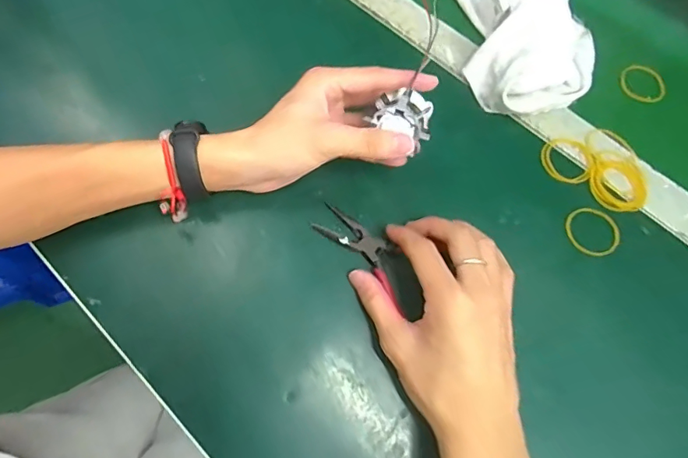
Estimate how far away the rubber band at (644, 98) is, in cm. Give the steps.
Edges: (619, 83), (665, 83)
Actual span ≈ 4.3 cm
Apparent span = 665 − 619 = 46 px
Focal length ≈ 460 px
Depth = focal length × actual span ÷ apparent span = 460 × 4.3 ÷ 46 = 43.0 cm
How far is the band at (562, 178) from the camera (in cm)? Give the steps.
Edges: (540, 161), (593, 161)
Actual span ≈ 4.3 cm
Apparent span = 593 − 540 = 53 px
Depth = focal length × actual span ÷ apparent span = 460 × 4.3 ÷ 53 = 37.3 cm
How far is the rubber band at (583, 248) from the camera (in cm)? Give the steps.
Edges: (565, 232), (620, 232)
Actual span ≈ 4.2 cm
Apparent span = 620 − 565 = 55 px
Depth = focal length × actual span ÷ apparent span = 460 × 4.2 ÷ 55 = 35.1 cm
